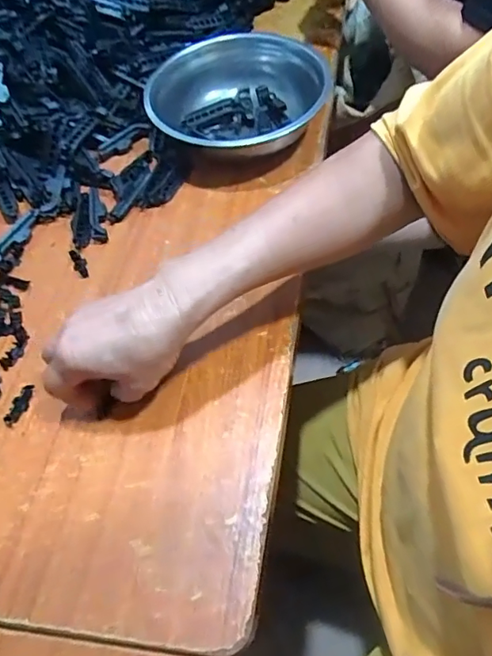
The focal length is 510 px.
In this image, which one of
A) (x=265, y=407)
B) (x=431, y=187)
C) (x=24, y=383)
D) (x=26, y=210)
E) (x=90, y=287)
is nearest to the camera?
(x=431, y=187)

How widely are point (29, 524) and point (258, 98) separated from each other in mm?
521

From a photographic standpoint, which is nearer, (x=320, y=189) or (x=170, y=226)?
(x=320, y=189)

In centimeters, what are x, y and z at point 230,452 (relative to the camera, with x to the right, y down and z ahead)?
(-1.0, 9.7, 40.2)

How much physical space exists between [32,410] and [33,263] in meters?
0.170

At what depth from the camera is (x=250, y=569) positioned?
35.4cm

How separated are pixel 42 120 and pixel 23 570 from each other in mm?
452

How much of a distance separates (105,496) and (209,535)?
0.284 feet

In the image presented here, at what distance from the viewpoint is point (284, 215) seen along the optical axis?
0.365 m

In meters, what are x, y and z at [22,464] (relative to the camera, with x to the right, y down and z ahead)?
(-0.173, 0.107, 0.422)

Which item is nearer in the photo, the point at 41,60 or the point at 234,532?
the point at 234,532

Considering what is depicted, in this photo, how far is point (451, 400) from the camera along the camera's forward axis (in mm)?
278

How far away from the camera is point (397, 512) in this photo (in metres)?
0.378

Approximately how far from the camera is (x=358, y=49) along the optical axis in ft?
2.922

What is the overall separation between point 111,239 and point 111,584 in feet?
1.064

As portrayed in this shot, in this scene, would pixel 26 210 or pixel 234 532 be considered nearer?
pixel 234 532

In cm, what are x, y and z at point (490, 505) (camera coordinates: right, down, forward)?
(12.4, 9.0, 24.7)

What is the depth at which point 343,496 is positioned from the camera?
51.1 centimetres

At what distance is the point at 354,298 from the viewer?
0.972 m

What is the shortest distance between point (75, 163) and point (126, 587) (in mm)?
429

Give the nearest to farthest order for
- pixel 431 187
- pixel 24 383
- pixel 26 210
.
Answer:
1. pixel 431 187
2. pixel 24 383
3. pixel 26 210

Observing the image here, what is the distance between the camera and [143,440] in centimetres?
41.9

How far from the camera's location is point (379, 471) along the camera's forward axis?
1.500ft
